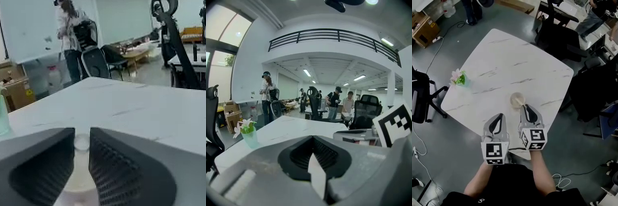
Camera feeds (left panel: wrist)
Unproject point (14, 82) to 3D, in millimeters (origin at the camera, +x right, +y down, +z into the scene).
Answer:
(-1248, -232, 1898)

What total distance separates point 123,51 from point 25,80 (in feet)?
8.89

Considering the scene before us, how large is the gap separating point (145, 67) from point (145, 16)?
237.5 cm

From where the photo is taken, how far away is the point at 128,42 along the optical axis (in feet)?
13.75

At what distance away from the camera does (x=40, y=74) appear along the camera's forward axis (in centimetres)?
240.4

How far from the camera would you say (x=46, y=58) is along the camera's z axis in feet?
7.87

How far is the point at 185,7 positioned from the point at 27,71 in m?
5.53

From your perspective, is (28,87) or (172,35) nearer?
(172,35)

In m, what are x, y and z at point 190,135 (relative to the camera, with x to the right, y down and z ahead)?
(0.190, 0.078, 0.323)

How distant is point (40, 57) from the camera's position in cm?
221.7

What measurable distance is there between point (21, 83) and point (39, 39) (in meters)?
1.20

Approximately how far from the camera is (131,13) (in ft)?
13.81

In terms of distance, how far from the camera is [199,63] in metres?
1.37

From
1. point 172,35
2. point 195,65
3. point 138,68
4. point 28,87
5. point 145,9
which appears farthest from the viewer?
point 145,9

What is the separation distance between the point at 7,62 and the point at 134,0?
171.63 inches

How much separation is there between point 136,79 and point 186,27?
3.60 meters

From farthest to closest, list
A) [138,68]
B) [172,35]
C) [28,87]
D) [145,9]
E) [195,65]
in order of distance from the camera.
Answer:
[145,9]
[138,68]
[28,87]
[195,65]
[172,35]

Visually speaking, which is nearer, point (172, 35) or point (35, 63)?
point (172, 35)

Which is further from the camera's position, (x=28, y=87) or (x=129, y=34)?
(x=129, y=34)

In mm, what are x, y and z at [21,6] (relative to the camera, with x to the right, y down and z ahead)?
(-1527, -1733, 2118)

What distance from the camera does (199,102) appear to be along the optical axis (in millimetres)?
415

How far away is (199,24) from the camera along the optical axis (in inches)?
173.76

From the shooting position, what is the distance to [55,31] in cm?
272.0
